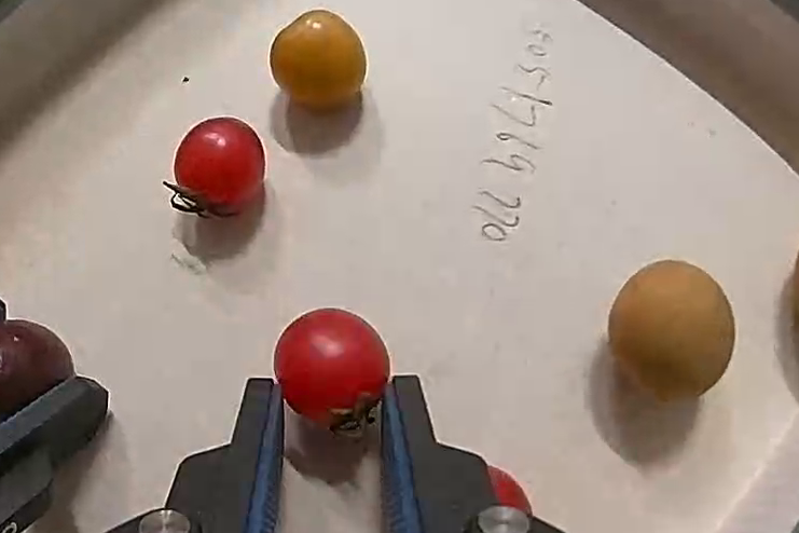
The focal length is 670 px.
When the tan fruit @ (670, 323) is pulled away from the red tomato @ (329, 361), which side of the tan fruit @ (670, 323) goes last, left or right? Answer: left
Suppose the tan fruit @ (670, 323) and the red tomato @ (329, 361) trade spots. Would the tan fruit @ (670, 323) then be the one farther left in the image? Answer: yes
